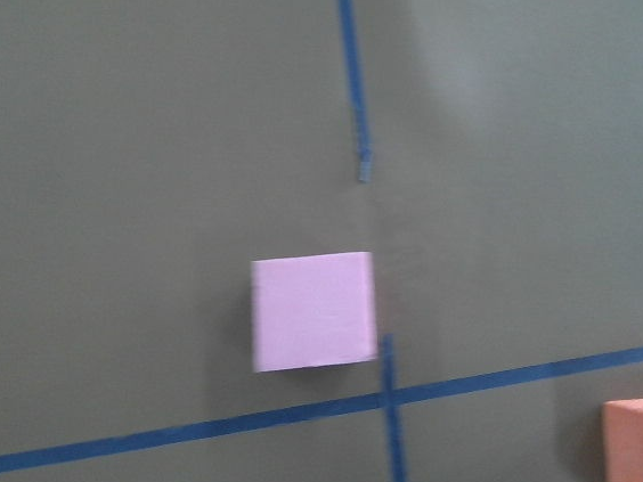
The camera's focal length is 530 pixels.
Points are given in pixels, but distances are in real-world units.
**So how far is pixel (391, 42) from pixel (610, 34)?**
approx 17.0 centimetres

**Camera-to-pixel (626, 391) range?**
Roughly 35.5 centimetres from the viewpoint.

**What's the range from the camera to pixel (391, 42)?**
Looks like 38.7 centimetres.

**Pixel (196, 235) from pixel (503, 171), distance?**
approx 22.0 centimetres

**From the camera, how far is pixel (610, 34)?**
About 40.0 centimetres.

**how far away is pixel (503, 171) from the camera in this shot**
That's 37.8 centimetres.

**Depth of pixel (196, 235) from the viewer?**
I'd say 35.7 centimetres.

